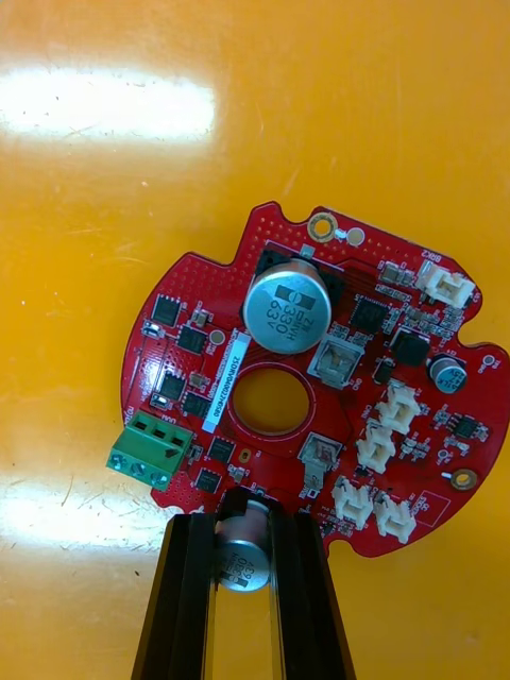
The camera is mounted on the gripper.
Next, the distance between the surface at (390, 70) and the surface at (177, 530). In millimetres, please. Close to 114 millimetres.
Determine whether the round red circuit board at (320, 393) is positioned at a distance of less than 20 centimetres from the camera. yep
